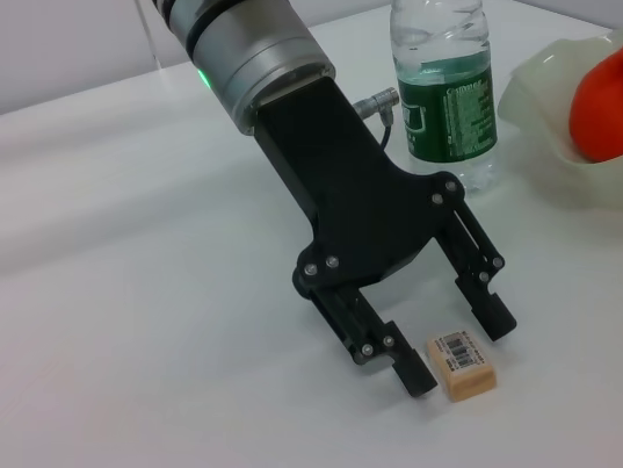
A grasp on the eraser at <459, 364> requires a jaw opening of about 2.2 centimetres.
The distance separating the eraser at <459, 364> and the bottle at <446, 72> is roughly 17.8 centimetres.
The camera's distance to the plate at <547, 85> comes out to 49.1 centimetres.
